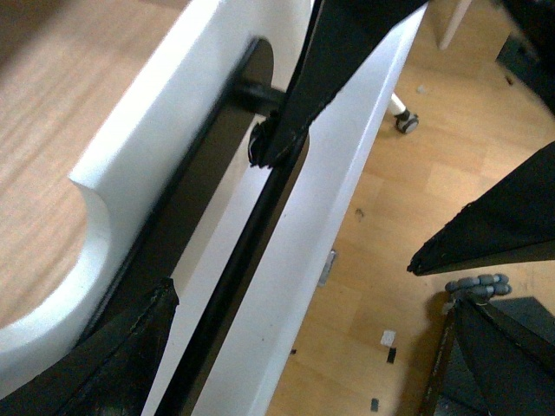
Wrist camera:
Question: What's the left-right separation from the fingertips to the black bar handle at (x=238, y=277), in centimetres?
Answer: 2.1cm to the left

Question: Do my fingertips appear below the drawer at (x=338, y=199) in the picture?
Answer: yes

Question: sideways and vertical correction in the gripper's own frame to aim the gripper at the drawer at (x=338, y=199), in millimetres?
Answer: 41mm to the right; 63mm down

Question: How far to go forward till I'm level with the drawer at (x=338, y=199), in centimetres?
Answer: approx. 17.3cm

